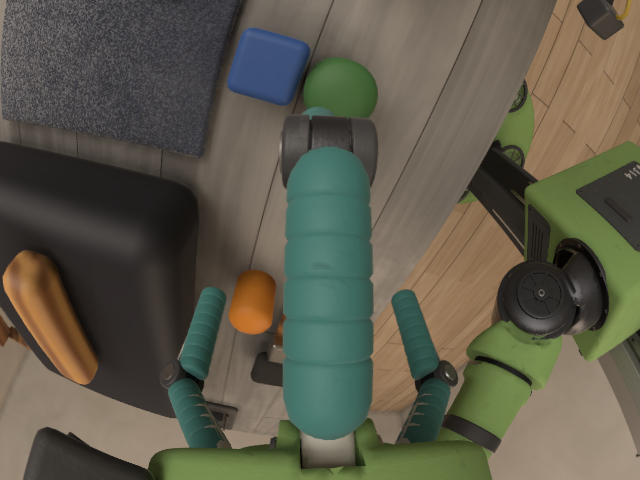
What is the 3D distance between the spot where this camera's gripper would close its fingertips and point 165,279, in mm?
154

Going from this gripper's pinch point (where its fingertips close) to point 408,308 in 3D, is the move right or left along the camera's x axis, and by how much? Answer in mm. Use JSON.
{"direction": "right", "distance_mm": 47}

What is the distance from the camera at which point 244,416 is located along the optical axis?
27.87 inches

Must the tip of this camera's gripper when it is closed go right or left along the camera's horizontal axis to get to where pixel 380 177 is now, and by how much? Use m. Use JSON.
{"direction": "right", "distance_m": 0.064}

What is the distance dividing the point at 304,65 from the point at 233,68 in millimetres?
48

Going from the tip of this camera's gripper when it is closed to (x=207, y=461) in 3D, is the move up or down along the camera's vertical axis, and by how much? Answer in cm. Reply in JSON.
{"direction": "down", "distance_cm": 2.7}

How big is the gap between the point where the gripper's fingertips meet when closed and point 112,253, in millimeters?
167

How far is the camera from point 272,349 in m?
0.399

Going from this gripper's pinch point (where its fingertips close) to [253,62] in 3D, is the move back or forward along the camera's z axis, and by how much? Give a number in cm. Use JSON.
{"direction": "forward", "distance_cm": 3.4}

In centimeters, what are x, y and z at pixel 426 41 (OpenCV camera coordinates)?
(9.2, -17.2, 19.9)

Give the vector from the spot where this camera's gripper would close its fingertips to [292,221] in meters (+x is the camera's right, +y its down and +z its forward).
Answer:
(0.000, -0.009, -0.088)

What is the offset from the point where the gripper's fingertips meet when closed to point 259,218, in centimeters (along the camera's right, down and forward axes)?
(-6.2, -2.9, 17.8)

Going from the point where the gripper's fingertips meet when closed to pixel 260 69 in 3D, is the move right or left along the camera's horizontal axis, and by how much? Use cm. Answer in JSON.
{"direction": "left", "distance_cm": 3.6}

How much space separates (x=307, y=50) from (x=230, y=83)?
57 mm

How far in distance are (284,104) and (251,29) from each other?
59mm

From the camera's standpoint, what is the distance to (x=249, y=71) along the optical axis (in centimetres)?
16.8

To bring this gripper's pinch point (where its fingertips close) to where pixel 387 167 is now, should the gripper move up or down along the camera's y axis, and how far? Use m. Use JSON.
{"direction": "up", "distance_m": 0.077}

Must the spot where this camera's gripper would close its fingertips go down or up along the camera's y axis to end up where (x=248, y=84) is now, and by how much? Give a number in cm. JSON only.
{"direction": "up", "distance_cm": 11.1}

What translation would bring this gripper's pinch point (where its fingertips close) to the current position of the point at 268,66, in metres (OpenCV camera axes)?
(-0.030, -0.121, 0.036)

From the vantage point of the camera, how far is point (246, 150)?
26.2 cm
